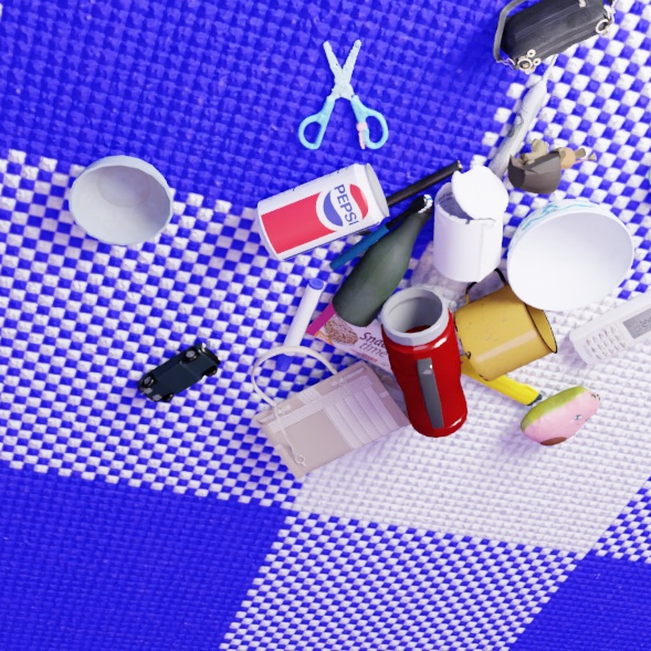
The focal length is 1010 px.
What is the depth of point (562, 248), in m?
1.124
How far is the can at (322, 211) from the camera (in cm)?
109.6
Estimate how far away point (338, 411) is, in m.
1.248
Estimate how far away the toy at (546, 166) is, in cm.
110.1
